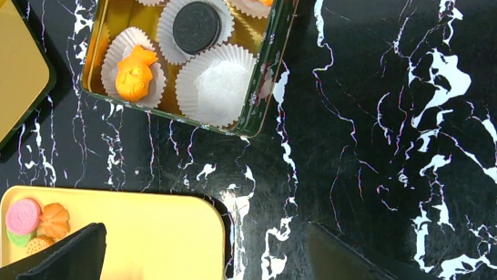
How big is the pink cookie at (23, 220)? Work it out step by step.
Physical size: about 4.3 cm
Endpoints: (23, 199), (23, 234)
Apparent size = 234 - 199 = 35 px
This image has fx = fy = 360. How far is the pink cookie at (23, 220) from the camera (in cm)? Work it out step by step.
Distance from the camera = focal length * physical size / apparent size = 360 * 4.3 / 35 = 44.2 cm
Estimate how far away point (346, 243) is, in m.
0.116
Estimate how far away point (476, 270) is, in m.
0.258
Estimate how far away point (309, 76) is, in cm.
30.2
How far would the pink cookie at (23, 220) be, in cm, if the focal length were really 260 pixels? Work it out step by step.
Distance from the camera = focal length * physical size / apparent size = 260 * 4.3 / 35 = 31.9 cm
